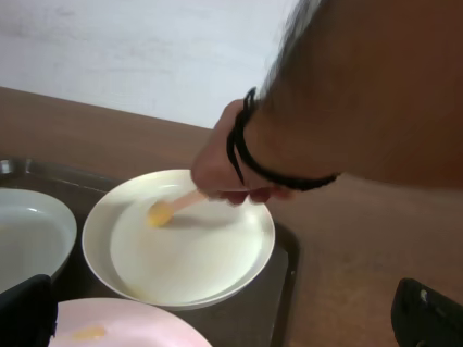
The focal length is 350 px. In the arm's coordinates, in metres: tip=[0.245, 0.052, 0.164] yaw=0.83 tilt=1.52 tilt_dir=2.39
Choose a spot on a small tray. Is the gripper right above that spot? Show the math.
Small tray: pixel (241, 324)
Where the gripper would land: below the image
Offset right in the image ≈ 0.030 m
Offset up in the image ≈ 0.129 m
Image right, in the arm's axes = (cos(yaw), sin(yaw)) = (cos(0.83), sin(0.83)) = (0.675, 0.738)
Image up, in the arm's axes = (-sin(yaw), cos(yaw)) = (-0.738, 0.675)
Move = offset right · image right + offset up · image up = 0.030 · (0.675, 0.738) + 0.129 · (-0.738, 0.675) = (-0.075, 0.109) m
Goal = tip + move = (0.245, 0.052) + (-0.075, 0.109) = (0.170, 0.161) m
Length of the move = √((-0.075)² + 0.109²) = 0.132 m
Lined up (within 0.02 m)? 0.132 ≥ 0.02, so no
